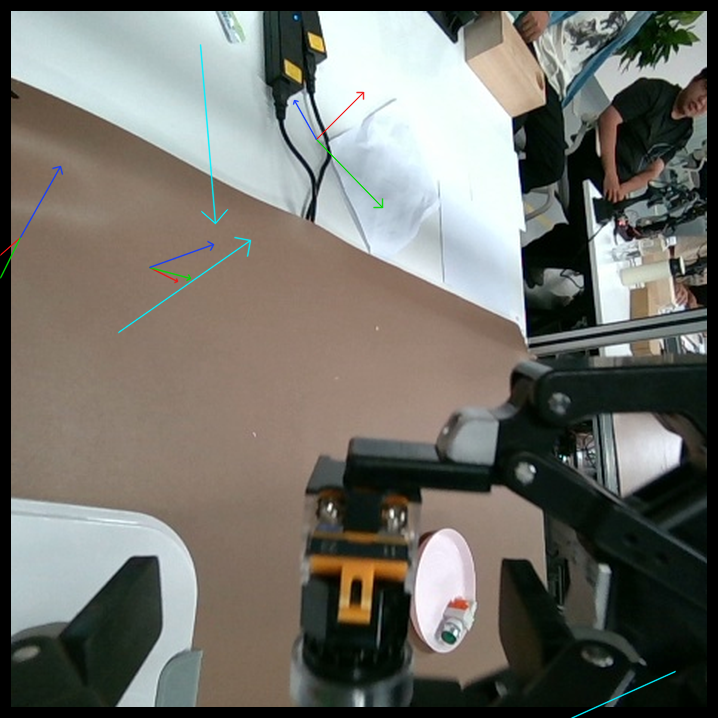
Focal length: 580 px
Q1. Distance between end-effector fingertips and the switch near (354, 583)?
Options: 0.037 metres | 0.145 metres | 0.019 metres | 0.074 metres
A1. 0.019 metres

